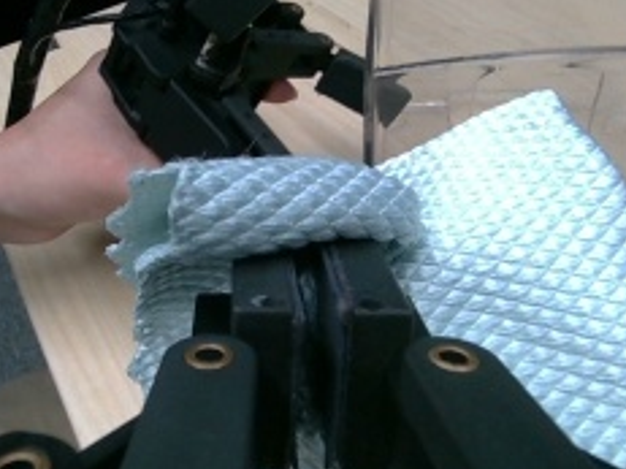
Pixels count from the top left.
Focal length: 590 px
From the viewpoint of this photo, pixel [386, 220] is 9.7cm away.
Pixel [245, 6] lies at roughly 18.9cm from the camera.
Checking pixel [234, 1] against pixel [155, 313], the one with less depth is pixel [155, 313].
The camera is separated from pixel [367, 253] by 9.2cm.
The real-world distance between pixel [234, 1] and pixel [367, 253] is approximately 12.8cm.
